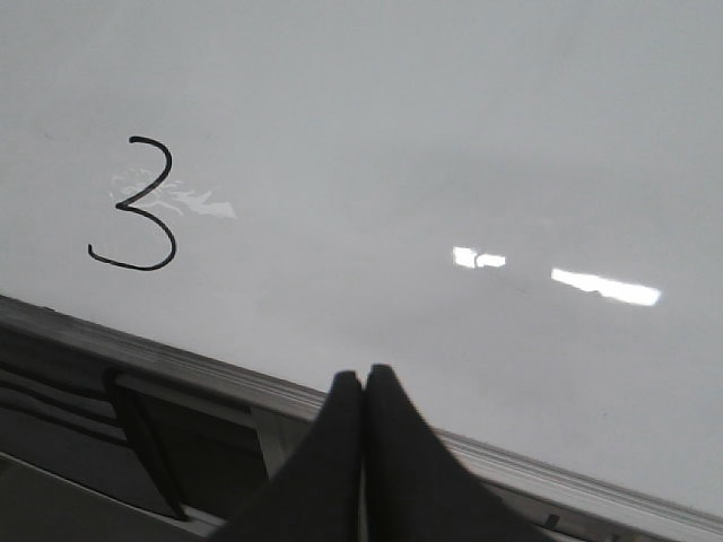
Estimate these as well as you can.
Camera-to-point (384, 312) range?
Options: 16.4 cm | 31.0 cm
31.0 cm
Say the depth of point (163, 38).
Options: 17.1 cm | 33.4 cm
33.4 cm
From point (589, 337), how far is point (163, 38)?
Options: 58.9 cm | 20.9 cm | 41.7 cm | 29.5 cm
29.5 cm
